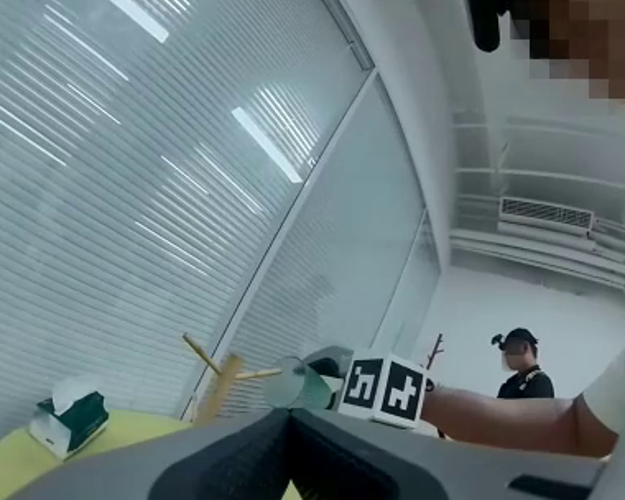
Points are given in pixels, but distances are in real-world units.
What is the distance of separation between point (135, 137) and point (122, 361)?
0.54 m

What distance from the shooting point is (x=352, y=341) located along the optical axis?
1294 mm

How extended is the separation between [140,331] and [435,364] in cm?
252.1

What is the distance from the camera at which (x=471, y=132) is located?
2101mm

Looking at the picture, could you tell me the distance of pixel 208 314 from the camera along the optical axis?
0.66 m

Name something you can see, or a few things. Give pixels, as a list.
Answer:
- person [520,362]

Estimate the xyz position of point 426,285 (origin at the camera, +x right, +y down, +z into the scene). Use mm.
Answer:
(1066, 305, 2208)

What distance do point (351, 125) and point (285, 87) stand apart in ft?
1.25

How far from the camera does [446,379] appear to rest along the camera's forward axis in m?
2.07

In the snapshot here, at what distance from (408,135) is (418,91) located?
15.28 inches

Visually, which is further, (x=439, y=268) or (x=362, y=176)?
(x=439, y=268)

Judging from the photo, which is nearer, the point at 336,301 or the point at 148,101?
the point at 148,101

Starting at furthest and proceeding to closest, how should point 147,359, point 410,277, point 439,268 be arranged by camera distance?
point 439,268
point 410,277
point 147,359

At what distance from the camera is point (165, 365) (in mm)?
565

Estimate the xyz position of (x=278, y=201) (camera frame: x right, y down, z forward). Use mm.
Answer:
(-107, -159, 803)

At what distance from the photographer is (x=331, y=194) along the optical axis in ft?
3.26

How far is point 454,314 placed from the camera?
2365 millimetres

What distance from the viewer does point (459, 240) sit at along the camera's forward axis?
2444 mm
